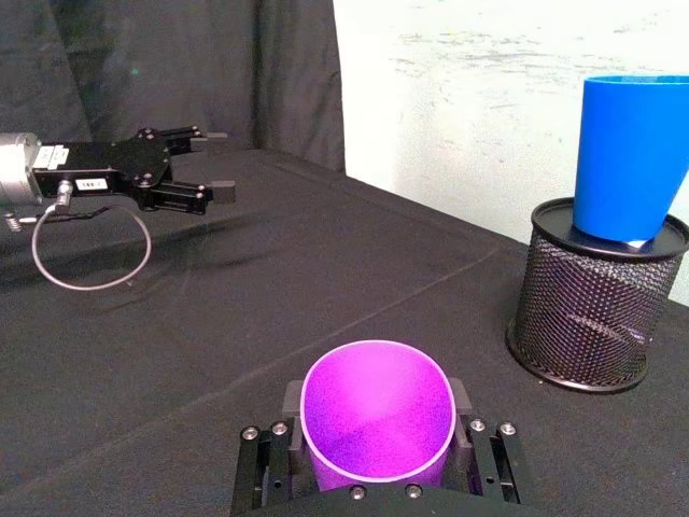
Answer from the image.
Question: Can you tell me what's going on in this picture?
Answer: A robot gripper holds a purple cup over a black-covered surface, with a blue cup sitting on an upside-down black mesh holder to the right and another robot gripper at the left.

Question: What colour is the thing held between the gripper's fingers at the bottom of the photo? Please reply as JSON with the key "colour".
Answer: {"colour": "purple"}

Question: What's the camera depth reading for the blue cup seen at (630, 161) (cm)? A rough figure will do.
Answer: Roughly 21 cm

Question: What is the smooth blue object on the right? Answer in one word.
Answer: Cup

